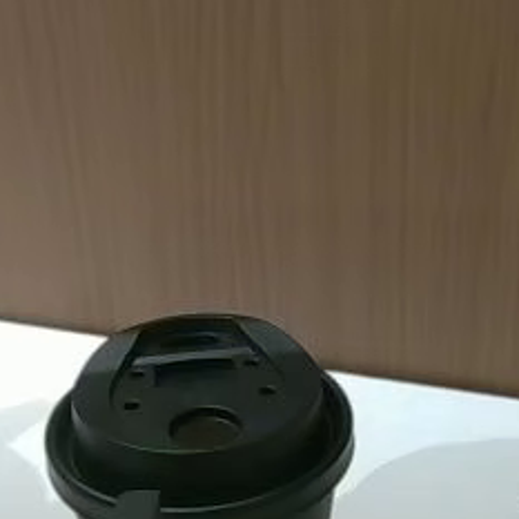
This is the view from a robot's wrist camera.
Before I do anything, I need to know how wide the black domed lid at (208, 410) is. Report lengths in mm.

85 mm

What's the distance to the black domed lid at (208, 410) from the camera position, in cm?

24.7 cm, roughly.

